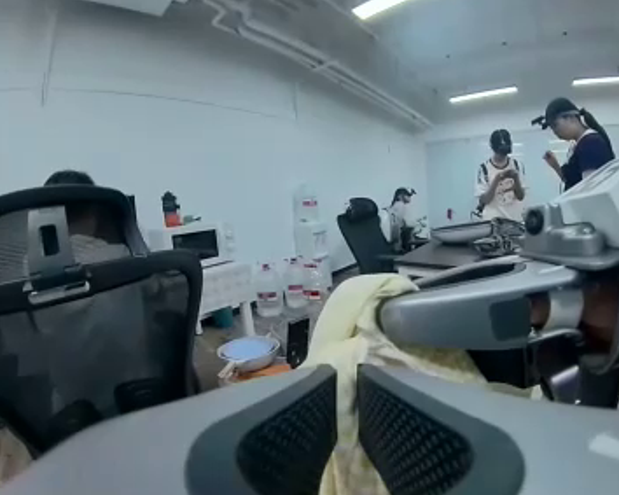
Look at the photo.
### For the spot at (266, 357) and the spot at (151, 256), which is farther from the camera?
the spot at (266, 357)

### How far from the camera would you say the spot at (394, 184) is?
5.21m

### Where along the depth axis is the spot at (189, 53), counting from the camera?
2.17m

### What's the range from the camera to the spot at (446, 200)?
5.22m

